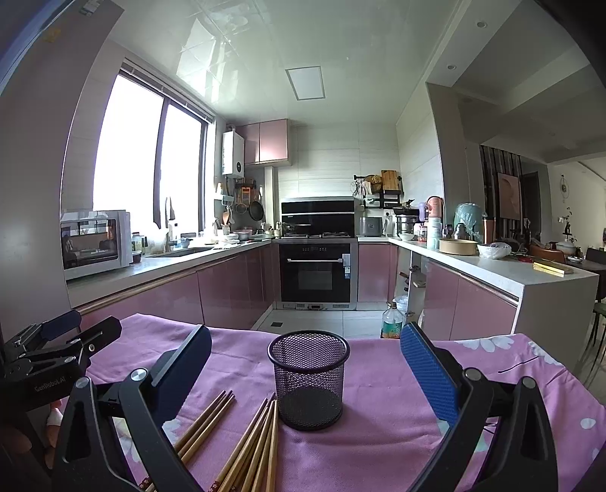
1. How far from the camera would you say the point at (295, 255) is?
2.38 m
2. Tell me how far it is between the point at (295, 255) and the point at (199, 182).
1.28 m
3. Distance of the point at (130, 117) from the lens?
1.06 m
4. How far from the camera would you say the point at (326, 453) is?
0.17 m
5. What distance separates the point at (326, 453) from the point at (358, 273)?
2.21 m
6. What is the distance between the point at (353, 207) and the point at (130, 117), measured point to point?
2.43 m
